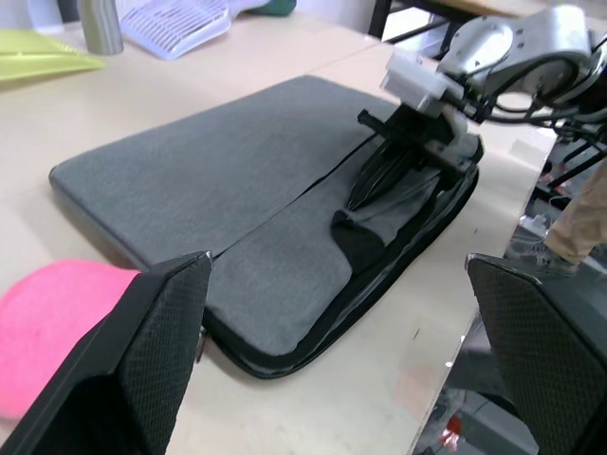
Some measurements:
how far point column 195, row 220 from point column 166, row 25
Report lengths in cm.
51.0
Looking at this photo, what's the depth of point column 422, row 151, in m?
0.322
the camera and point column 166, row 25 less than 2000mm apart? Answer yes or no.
yes
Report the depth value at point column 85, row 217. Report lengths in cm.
28.1
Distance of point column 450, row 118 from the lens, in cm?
31.6
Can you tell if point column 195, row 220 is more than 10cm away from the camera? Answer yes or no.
yes
